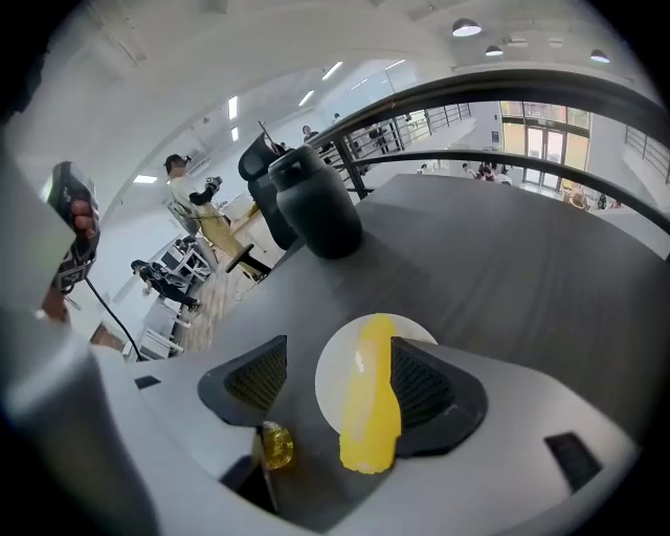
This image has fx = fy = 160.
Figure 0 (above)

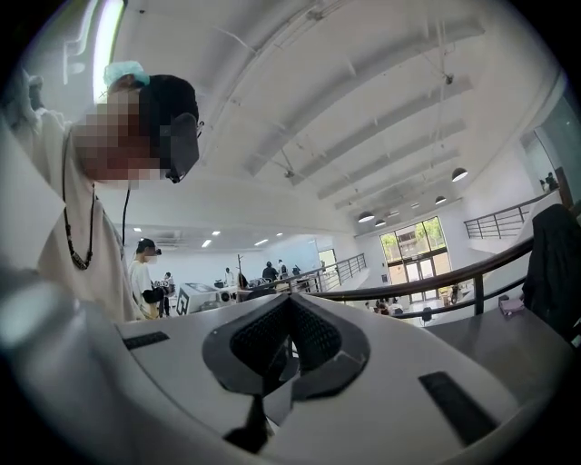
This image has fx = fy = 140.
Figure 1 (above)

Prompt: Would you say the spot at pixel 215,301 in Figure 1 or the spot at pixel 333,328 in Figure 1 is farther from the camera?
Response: spot at pixel 215,301 in Figure 1

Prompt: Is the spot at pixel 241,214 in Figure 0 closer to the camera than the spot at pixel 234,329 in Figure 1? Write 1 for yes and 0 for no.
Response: 0

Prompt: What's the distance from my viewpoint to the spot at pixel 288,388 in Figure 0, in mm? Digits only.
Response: 178

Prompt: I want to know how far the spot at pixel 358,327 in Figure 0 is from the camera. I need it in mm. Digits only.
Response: 193

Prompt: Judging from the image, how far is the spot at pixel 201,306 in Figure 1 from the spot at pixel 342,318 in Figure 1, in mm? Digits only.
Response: 232

